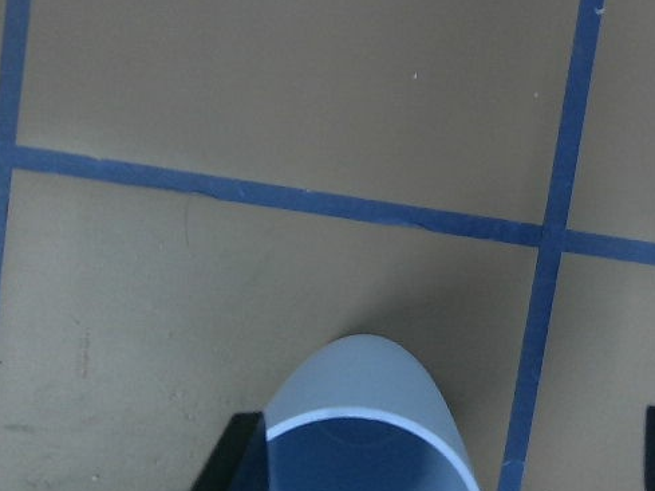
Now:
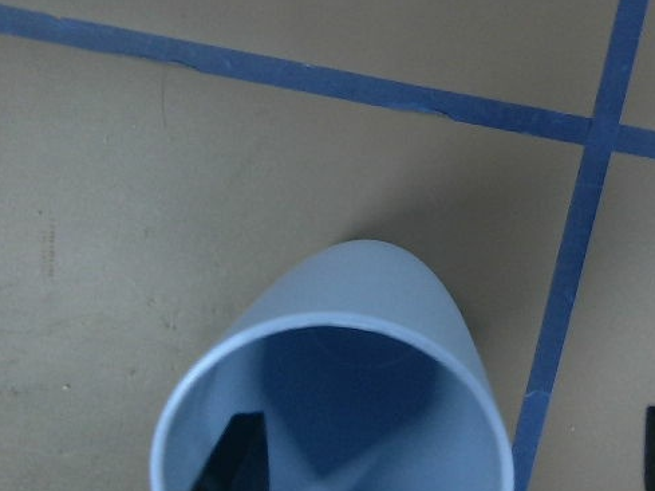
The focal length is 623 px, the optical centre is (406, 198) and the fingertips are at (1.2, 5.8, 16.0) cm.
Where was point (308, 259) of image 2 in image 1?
[312, 355]
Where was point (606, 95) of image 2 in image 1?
[553, 207]
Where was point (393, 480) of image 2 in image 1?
out of view
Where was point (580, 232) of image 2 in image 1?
[540, 321]
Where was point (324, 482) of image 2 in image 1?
out of view
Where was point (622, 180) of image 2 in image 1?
[571, 275]
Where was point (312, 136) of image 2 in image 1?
[313, 248]
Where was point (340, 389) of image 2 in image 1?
[342, 469]
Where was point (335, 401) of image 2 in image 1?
[338, 480]
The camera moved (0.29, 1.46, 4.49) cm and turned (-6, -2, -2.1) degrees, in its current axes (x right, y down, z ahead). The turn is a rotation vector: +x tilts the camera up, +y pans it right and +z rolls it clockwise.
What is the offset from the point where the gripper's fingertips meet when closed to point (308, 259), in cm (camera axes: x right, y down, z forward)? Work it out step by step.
Same point in image 1: (312, 355)
Lens distortion: small
Corrected for the turn = (312, 355) rotated by (6, 2, 2.1) degrees = (331, 284)
Disparity in y = 284 - 259 = 25 px
Pixels from centre = 284 - 198 = 86 px
Depth = (focal length * move down - pixels from centre * move ahead) / disparity = (623 * 1.46 - 86 * 4.49) / 25 = (909.58 - 386.14) / 25 = 523.44 / 25 = 20.9 cm
Right of the camera = (x - centre x) * depth / focal length = (308 - 406) * 20.9 / 623 = -3.3 cm
Down from the camera = (y - centre y) * depth / focal length = (259 - 198) * 20.9 / 623 = 2.0 cm
Offset = (right, down, depth) - fingertips = (-3.3, 2.0, 20.9) - (1.2, 5.8, 16.0) = (-4.5, -3.8, 4.9) cm
If I closed now, would that point be between the fingertips? no
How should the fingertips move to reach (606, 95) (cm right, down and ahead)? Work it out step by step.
Same point in image 1: (553, 207)
Lens distortion: small
Corrected for the turn = (553, 207) rotated by (6, 2, 2.1) degrees = (578, 147)
Disparity in y = 147 - 95 = 52 px
Pixels from centre = 147 - 198 = -51 px
Depth = (focal length * move down - pixels from centre * move ahead) / disparity = (623 * 1.46 - (-51) * 4.49) / 52 = (909.58 - (-228.99)) / 52 = 1138.57 / 52 = 21.9 cm
Right of the camera = (x - centre x) * depth / focal length = (606 - 406) * 21.9 / 623 = 7.0 cm
Down from the camera = (y - centre y) * depth / focal length = (95 - 198) * 21.9 / 623 = -3.6 cm
Offset = (right, down, depth) - fingertips = (7.0, -3.6, 21.9) - (1.2, 5.8, 16.0) = (5.8, -9.4, 5.9) cm
If I closed now, would that point be between the fingertips? no
